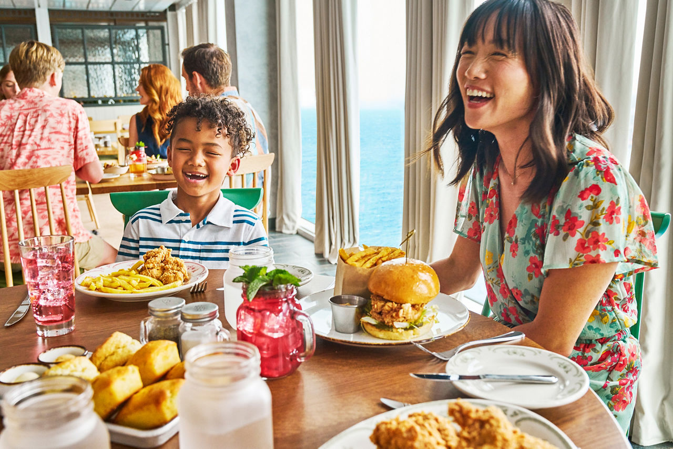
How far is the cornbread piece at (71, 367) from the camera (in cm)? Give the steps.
Opposite edges: (51, 367), (99, 373)
True size ≈ 6.3 cm
Size in the image = √((99 − 51)² + (373 − 367)²) = 48 px
Focal length ≈ 550 px
Depth = focal length × true size / size in the image = 550 × 6.3 / 48 = 72.2 cm
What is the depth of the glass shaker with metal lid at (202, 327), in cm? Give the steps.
Opposite edges: (183, 306), (183, 360)
True size ≈ 7.5 cm
Size in the image = 360 − 306 = 54 px
Depth = focal length × true size / size in the image = 550 × 7.5 / 54 = 76.4 cm
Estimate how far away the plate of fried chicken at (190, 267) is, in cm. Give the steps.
Opposite edges: (74, 282), (207, 277)
True size ≈ 30.9 cm
Size in the image = √((207 − 74)² + (282 − 277)²) = 133 px
Depth = focal length × true size / size in the image = 550 × 30.9 / 133 = 127.8 cm
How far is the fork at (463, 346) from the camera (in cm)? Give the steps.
Opposite edges: (416, 346), (524, 334)
True size ≈ 18.9 cm
Size in the image = √((524 − 416)² + (346 − 334)²) = 109 px
Depth = focal length × true size / size in the image = 550 × 18.9 / 109 = 95.4 cm
